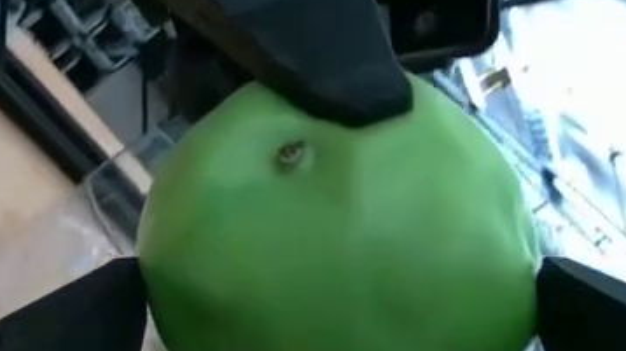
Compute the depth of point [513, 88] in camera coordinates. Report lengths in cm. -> The depth at point [513, 88] is 525.4 centimetres.
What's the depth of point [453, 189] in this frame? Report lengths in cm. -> Point [453, 189] appears at a camera distance of 9.2 centimetres.
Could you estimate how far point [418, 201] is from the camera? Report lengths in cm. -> Point [418, 201] has a depth from the camera of 9.0 centimetres.
